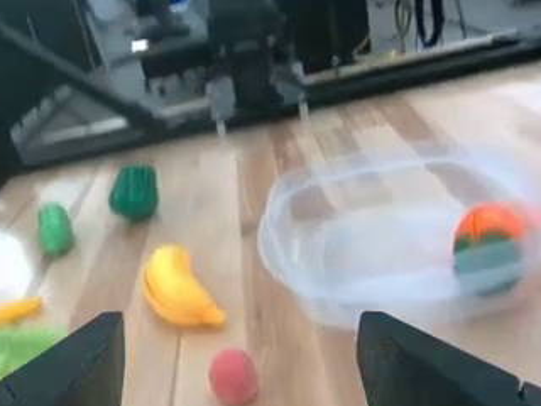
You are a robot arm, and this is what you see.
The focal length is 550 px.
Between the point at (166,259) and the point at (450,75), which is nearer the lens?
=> the point at (166,259)
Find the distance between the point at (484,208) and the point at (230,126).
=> Around 42.1 cm.
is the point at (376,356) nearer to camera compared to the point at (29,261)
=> Yep.
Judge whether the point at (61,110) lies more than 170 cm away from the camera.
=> Nope.
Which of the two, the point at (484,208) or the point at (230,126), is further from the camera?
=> The point at (230,126) is further away.
